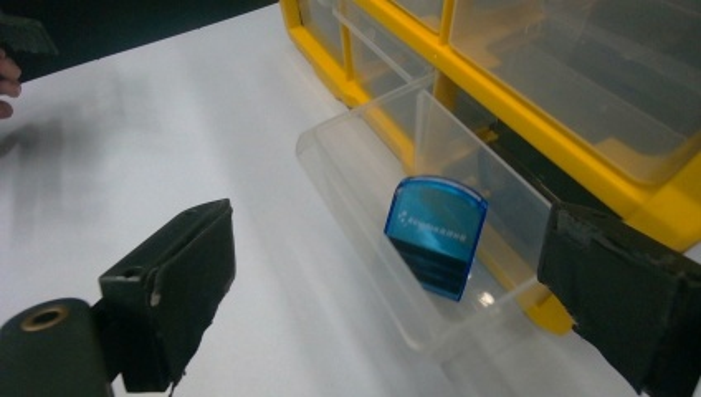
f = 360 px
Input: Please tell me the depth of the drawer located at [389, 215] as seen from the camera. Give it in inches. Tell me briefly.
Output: 7.7 inches.
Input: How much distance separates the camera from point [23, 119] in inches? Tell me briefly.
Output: It's about 14.7 inches away.
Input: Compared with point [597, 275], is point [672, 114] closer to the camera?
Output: no
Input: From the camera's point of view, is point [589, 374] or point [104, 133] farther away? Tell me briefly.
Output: Point [104, 133] is farther.
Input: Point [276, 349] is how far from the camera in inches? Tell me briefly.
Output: 8.7 inches, roughly.
